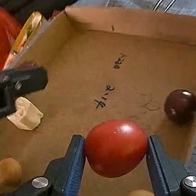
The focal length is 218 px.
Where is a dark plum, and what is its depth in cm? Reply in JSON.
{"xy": [181, 106], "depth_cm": 16.8}
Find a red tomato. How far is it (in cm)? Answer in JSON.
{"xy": [116, 147], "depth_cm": 10.5}
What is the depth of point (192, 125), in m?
0.17
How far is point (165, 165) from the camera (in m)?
0.09
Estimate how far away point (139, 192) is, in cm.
13.6
